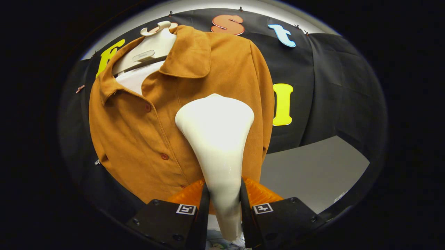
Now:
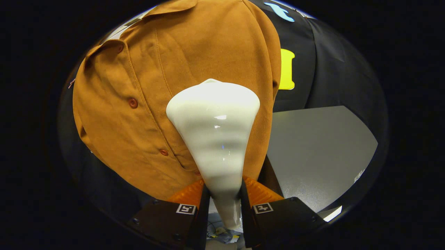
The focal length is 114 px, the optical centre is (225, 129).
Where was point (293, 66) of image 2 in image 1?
[291, 100]
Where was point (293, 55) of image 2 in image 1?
[292, 89]
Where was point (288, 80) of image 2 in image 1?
[285, 115]
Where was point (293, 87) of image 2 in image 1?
[291, 122]
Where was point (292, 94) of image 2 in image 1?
[289, 129]
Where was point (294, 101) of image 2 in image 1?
[291, 134]
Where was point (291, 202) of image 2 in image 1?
on the gripper
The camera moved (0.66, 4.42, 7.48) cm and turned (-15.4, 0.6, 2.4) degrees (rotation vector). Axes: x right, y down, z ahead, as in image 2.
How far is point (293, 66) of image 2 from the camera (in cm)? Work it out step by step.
Match in image 1: (291, 100)
Lens distortion: too large to triangulate
Estimated depth: about 55.8 cm
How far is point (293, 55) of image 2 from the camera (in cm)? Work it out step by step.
Match in image 1: (292, 89)
Lens distortion: too large to triangulate
Estimated depth: about 50.0 cm
